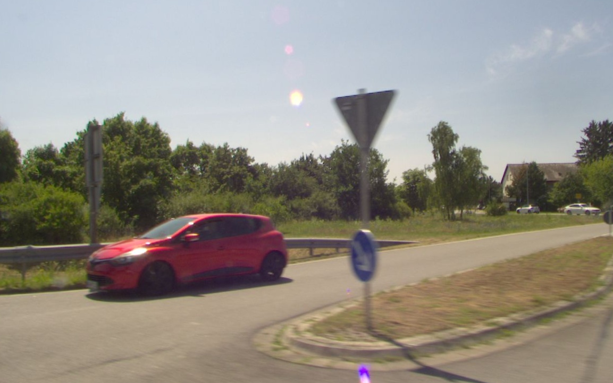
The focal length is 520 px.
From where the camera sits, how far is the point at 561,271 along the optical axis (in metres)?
11.4

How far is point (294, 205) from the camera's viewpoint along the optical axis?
54.5 m

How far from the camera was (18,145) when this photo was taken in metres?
40.6

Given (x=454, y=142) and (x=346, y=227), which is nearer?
(x=346, y=227)

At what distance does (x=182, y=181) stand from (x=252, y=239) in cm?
4919

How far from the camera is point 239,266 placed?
10.4 meters

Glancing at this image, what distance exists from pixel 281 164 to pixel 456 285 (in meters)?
51.2

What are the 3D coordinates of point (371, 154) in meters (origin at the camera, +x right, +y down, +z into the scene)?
(7.39, -4.00, 58.42)

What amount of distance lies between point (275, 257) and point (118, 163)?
3044 centimetres

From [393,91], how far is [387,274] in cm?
688

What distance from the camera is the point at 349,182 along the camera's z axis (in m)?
56.5

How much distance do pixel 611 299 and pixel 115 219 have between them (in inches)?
1256

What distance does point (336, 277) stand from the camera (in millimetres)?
11676

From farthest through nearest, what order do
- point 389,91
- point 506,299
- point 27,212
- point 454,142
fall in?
point 454,142, point 27,212, point 506,299, point 389,91

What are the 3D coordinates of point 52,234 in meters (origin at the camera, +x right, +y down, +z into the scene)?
(-14.66, 2.41, 30.66)

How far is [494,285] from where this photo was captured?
9.30 m

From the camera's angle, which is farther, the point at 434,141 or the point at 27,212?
the point at 434,141

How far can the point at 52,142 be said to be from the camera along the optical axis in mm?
46772

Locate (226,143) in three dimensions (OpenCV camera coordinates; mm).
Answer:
(-9081, -5252, 59711)

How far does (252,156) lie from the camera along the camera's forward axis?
60500 mm

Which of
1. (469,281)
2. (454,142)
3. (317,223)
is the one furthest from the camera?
(454,142)

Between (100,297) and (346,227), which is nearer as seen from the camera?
(100,297)

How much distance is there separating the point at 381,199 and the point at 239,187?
15.7 m
